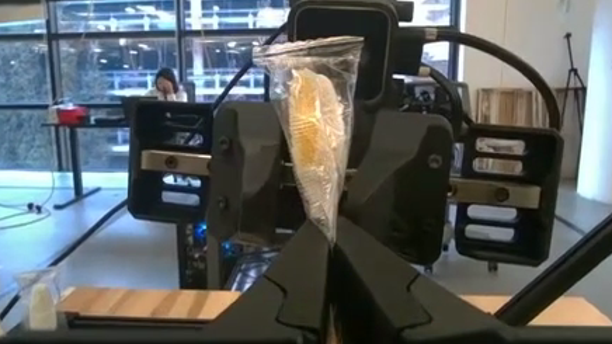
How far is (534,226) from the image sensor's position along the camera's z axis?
19.1 cm

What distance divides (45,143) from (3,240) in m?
1.676

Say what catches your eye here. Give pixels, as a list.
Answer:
- clear wrapper (313, 131)

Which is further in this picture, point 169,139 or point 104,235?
point 104,235

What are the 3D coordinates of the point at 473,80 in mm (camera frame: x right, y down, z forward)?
(1507, -824, 4123)

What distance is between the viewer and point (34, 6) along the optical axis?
4.304m

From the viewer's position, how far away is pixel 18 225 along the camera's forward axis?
3.465 m

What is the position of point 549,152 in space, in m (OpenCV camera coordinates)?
(0.098, -0.008, 0.187)

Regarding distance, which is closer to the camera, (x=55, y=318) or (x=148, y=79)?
(x=55, y=318)

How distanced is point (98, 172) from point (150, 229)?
56.77 inches

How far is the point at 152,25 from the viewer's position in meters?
4.303

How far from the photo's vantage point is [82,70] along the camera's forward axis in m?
4.412

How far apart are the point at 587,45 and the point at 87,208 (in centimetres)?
459.6

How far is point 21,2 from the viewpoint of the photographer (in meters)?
4.300

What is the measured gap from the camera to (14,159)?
457.1cm

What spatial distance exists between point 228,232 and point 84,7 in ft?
16.145

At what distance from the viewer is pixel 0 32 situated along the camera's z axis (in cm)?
436.3

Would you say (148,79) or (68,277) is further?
(148,79)
